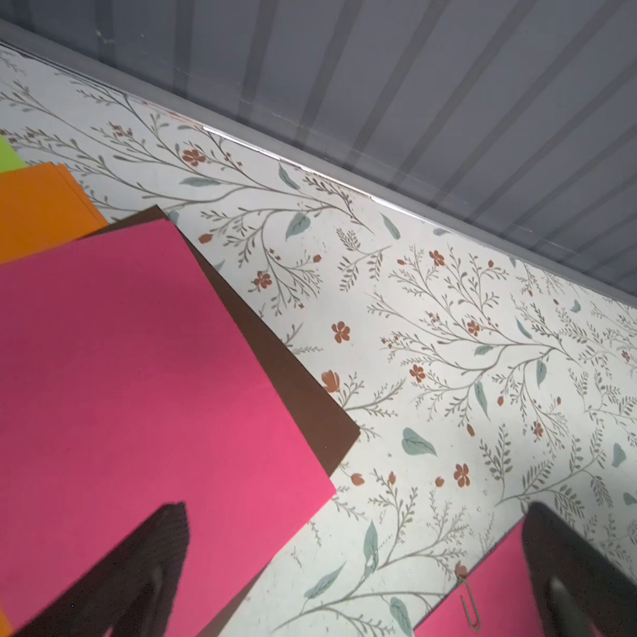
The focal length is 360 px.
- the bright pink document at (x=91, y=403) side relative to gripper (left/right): left
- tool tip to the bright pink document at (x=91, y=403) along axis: 4 inches
